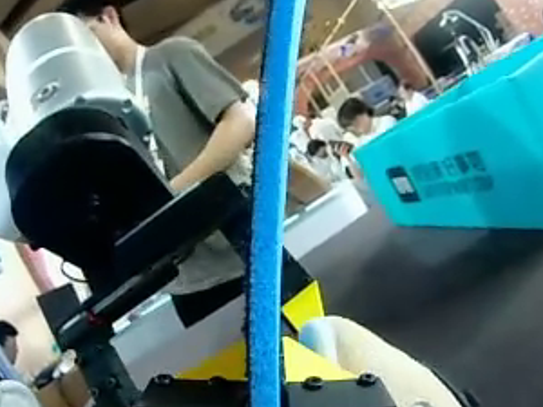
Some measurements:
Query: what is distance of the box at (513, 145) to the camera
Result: Close to 28 cm.
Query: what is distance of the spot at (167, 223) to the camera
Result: Close to 19 cm.
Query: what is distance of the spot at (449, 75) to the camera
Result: Close to 572 cm.
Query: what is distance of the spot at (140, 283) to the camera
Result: Close to 19 cm.
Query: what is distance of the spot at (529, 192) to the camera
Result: Close to 28 cm.
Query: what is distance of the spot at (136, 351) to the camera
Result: Close to 114 cm.
